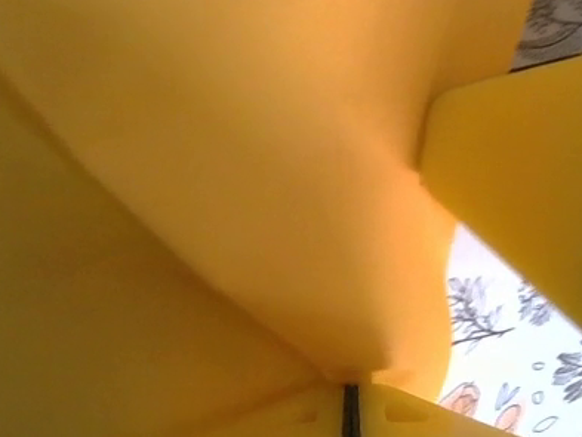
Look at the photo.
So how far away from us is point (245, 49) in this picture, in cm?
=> about 6.5 cm
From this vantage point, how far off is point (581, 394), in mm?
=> about 160 mm
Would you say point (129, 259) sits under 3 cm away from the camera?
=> no
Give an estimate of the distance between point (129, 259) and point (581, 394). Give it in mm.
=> about 144 mm
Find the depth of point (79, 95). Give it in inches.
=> about 2.3 in
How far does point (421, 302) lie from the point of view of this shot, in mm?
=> about 100 mm
